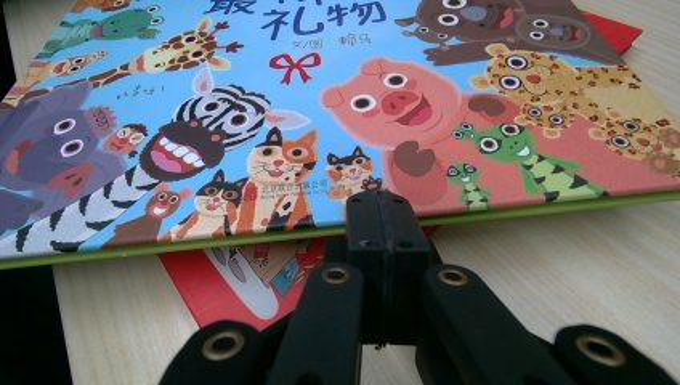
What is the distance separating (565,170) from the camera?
0.320 feet

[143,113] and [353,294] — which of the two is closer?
[353,294]

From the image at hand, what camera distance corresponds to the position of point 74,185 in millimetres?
110

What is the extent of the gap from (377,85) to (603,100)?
73mm

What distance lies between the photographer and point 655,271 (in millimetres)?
121

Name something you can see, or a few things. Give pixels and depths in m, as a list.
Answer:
- red book [242, 278]: 0.124 m

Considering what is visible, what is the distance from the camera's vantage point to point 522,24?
14.6 centimetres

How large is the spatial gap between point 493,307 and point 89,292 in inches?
5.89

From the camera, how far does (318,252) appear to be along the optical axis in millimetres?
124

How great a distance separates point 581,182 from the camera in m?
0.095

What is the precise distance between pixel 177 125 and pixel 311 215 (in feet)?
0.212

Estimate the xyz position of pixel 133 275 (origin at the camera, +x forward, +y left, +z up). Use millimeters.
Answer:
(139, 82, -33)

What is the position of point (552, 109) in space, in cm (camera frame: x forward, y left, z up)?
(11.0, -6.7, 2.6)

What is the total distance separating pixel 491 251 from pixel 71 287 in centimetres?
16.6

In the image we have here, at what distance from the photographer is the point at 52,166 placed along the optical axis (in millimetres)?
118

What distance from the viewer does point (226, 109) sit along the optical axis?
0.415ft

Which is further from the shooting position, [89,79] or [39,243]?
[89,79]

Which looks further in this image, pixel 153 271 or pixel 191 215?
pixel 153 271
